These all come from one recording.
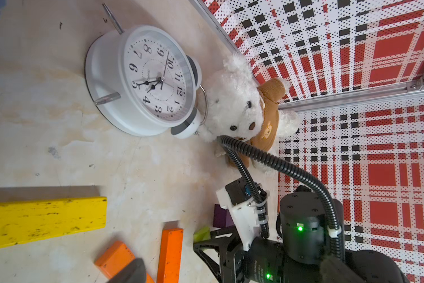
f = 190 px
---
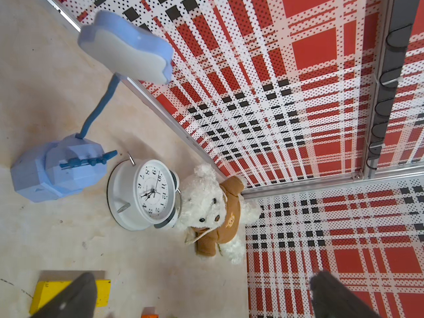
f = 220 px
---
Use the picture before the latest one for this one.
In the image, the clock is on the left.
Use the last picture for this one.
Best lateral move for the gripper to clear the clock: right.
